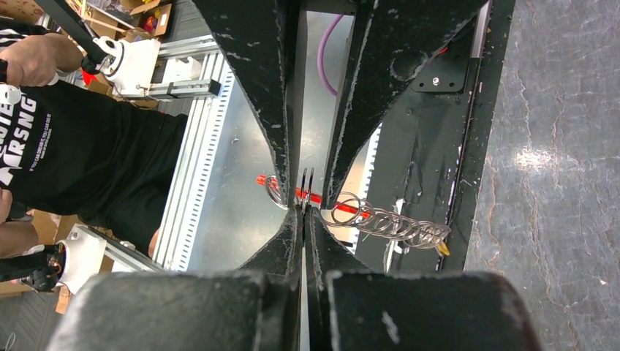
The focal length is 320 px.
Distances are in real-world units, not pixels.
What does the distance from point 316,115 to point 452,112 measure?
217mm

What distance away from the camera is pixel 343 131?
0.096 m

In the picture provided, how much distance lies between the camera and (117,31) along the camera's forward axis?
2570 mm

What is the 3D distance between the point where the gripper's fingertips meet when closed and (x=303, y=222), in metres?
0.027

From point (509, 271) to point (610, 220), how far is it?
0.108 m

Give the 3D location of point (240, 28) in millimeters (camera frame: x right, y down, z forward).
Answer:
(-15, -32, 69)

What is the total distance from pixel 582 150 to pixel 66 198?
1.094m

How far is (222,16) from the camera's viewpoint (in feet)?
0.217

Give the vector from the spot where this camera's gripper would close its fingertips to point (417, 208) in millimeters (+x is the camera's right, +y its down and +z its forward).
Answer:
(148, 25, 272)

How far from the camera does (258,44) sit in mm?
72

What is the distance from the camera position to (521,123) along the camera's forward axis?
0.377 metres

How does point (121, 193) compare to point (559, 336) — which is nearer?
point (559, 336)

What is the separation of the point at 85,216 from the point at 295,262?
107.2 centimetres

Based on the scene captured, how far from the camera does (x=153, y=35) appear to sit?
2.448 m

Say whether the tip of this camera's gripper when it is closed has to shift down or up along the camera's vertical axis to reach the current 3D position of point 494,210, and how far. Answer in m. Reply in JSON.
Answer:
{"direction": "down", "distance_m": 0.024}

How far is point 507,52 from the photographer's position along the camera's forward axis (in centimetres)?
40.0

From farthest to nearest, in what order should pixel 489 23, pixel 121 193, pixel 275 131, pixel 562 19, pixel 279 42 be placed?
pixel 121 193 > pixel 489 23 > pixel 562 19 > pixel 275 131 > pixel 279 42

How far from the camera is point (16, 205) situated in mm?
768

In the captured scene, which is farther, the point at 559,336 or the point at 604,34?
the point at 604,34

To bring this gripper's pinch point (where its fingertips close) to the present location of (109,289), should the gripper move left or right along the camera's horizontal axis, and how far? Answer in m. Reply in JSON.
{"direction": "left", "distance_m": 0.019}

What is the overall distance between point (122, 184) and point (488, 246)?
0.920 meters

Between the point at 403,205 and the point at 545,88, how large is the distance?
0.716 feet

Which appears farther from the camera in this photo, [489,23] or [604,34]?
[489,23]

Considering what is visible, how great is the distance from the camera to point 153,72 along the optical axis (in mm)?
825

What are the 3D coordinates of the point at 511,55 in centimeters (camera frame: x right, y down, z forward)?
(25.8, -15.3, 39.7)

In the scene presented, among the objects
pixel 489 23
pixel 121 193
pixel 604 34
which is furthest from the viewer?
pixel 121 193

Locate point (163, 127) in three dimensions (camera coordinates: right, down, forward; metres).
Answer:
(-0.451, -0.151, 0.973)
